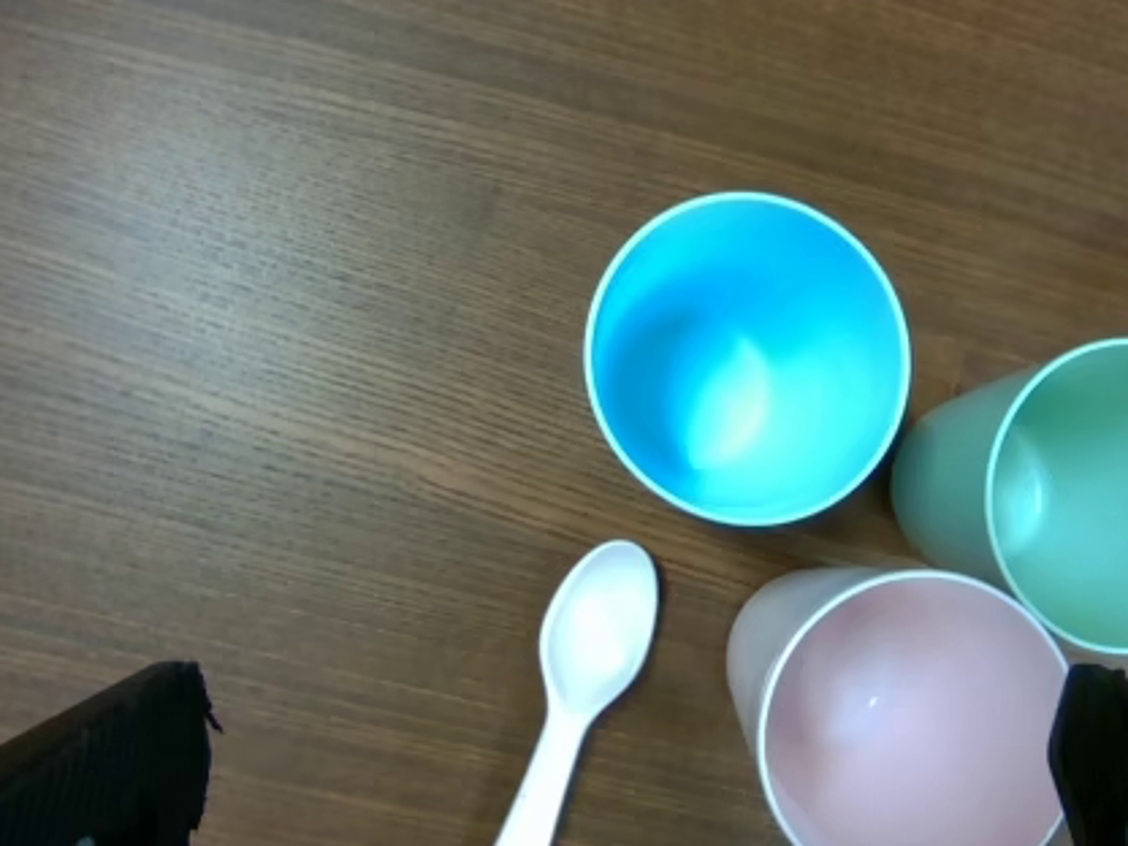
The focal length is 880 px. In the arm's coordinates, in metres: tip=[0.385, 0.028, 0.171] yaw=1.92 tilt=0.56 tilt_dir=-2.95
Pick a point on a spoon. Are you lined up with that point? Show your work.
Spoon: pixel (595, 635)
Spot straight below the gripper: (573, 560)
Gap right in the image ≈ 0.007 m
Gap up in the image ≈ -0.022 m
Image right, in the arm's axes = (cos(yaw), sin(yaw)) = (cos(1.92), sin(1.92)) = (-0.342, 0.940)
Image up, in the arm's axes = (-sin(yaw), cos(yaw)) = (-0.940, -0.342)
Move = gap right * image right + gap up * image up = 0.007 * (-0.342, 0.940) + (-0.022) * (-0.940, -0.342) = (0.018, 0.014) m
New position = tip + move = (0.385, 0.028) + (0.018, 0.014) = (0.403, 0.042) m
Length of the move = sqrt(0.018^2 + 0.014^2) = 0.023 m
Lined up (within 0.02 m)? 0.023 >= 0.02, so no
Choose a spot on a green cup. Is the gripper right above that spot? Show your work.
Green cup: pixel (1083, 475)
Spot straight below the gripper: (573, 560)
Gap right in the image ≈ 0.159 m
Gap up in the image ≈ 0.028 m
Image right, in the arm's axes = (cos(yaw), sin(yaw)) = (cos(1.92), sin(1.92)) = (-0.342, 0.940)
Image up, in the arm's axes = (-sin(yaw), cos(yaw)) = (-0.940, -0.342)
Move = gap right * image right + gap up * image up = 0.159 * (-0.342, 0.940) + 0.028 * (-0.940, -0.342) = (-0.081, 0.140) m
New position = tip + move = (0.385, 0.028) + (-0.081, 0.140) = (0.304, 0.168) m
Length of the move = sqrt((-0.081)^2 + 0.140^2) = 0.162 m
Lined up (within 0.02 m)? 0.162 >= 0.02, so no
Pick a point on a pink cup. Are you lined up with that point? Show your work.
Pink cup: pixel (896, 668)
Spot straight below the gripper: (573, 560)
Gap right in the image ≈ 0.093 m
Gap up in the image ≈ -0.028 m
Image right, in the arm's axes = (cos(yaw), sin(yaw)) = (cos(1.92), sin(1.92)) = (-0.342, 0.940)
Image up, in the arm's axes = (-sin(yaw), cos(yaw)) = (-0.940, -0.342)
Move = gap right * image right + gap up * image up = 0.093 * (-0.342, 0.940) + (-0.028) * (-0.940, -0.342) = (-0.005, 0.097) m
New position = tip + move = (0.385, 0.028) + (-0.005, 0.097) = (0.380, 0.125) m
Length of the move = sqrt((-0.005)^2 + 0.097^2) = 0.097 m
Lined up (within 0.02 m)? 0.097 >= 0.02, so no
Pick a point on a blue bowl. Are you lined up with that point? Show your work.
Blue bowl: pixel (747, 321)
Spot straight below the gripper: (573, 560)
Gap right in the image ≈ 0.053 m
Gap up in the image ≈ 0.075 m
Image right, in the arm's axes = (cos(yaw), sin(yaw)) = (cos(1.92), sin(1.92)) = (-0.342, 0.940)
Image up, in the arm's axes = (-sin(yaw), cos(yaw)) = (-0.940, -0.342)
Move = gap right * image right + gap up * image up = 0.053 * (-0.342, 0.940) + 0.075 * (-0.940, -0.342) = (-0.089, 0.024) m
New position = tip + move = (0.385, 0.028) + (-0.089, 0.024) = (0.296, 0.052) m
Length of the move = sqrt((-0.089)^2 + 0.024^2) = 0.092 m
Lined up (within 0.02 m)? 0.092 >= 0.02, so no
